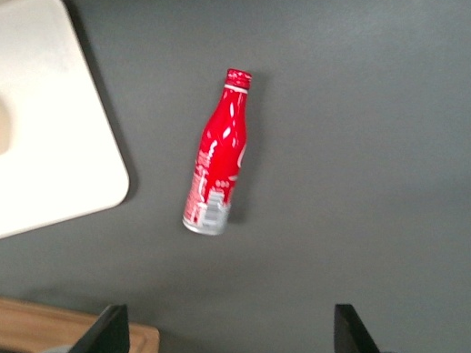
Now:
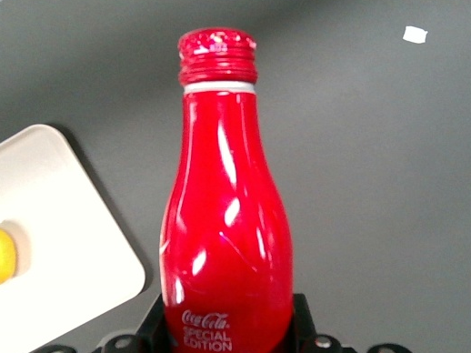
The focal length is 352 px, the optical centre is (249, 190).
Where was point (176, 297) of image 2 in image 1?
moved
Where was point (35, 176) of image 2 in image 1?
[27, 48]
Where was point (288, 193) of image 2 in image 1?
[304, 130]
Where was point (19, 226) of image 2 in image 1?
[2, 102]
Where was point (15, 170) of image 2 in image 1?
[4, 35]
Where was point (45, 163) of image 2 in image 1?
[39, 34]
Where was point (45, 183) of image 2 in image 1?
[37, 58]
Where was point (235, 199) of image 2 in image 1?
moved
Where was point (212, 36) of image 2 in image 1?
moved
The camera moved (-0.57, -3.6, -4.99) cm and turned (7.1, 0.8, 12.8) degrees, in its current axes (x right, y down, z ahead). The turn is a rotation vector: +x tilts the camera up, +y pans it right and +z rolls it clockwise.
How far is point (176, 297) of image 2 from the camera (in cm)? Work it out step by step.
In image 1: it moved, so can't triangulate
Depth ≈ 12.1 cm
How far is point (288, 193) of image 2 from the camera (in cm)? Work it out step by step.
In image 1: (304, 130)
Lens distortion: small
Without the rotation = (304, 130) rotated by (-7.1, -0.8, -12.8) degrees = (289, 164)
Parallax in y = 164 - 193 = -29 px
Pixels from centre = 164 - 190 = -26 px
Depth = (focal length × move down - pixels from centre × move ahead) / parallax = (352 × (-3.6) - (-26) × (-4.99)) / (-29) = (-1267.2 - 129.74) / (-29) = -1396.94 / (-29) = 48.2 cm
